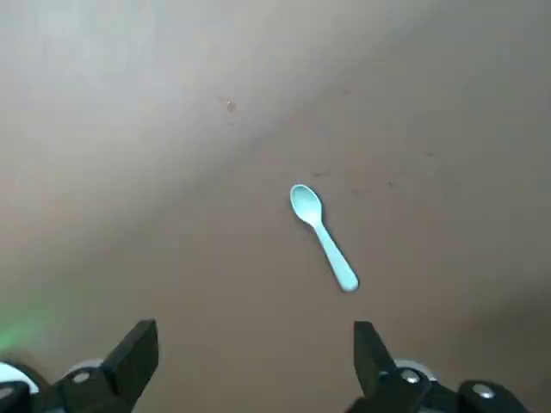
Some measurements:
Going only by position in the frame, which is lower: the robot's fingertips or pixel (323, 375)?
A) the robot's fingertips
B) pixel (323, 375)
B)
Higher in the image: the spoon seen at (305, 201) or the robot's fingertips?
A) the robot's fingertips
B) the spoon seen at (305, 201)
B)
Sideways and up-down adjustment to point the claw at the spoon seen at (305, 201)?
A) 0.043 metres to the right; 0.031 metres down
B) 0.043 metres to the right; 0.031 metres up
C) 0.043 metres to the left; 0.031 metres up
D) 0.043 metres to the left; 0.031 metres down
B)
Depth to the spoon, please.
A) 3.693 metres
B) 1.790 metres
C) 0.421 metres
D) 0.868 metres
C)
